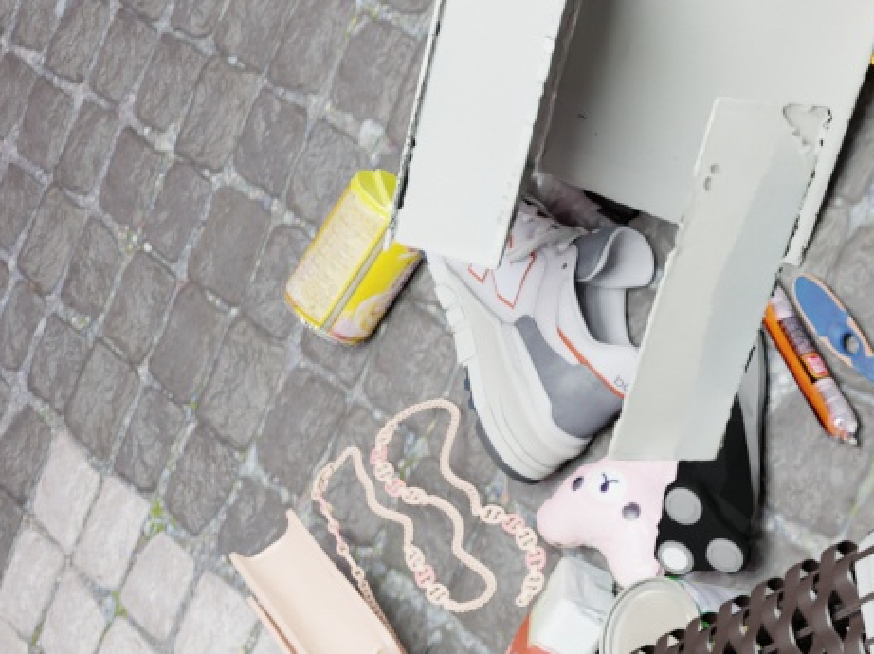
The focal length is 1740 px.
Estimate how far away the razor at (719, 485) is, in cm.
95.7
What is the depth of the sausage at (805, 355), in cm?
95.3
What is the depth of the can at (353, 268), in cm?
116.9
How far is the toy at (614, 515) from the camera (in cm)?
99.1
